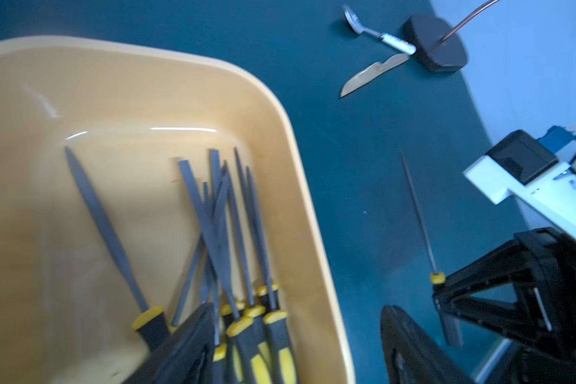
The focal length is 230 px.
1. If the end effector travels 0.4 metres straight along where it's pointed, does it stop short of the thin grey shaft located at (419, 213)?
no
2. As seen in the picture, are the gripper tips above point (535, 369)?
yes
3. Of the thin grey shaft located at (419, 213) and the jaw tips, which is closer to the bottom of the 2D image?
the jaw tips
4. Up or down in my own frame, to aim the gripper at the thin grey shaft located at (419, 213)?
down
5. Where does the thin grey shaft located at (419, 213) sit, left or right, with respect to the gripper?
right
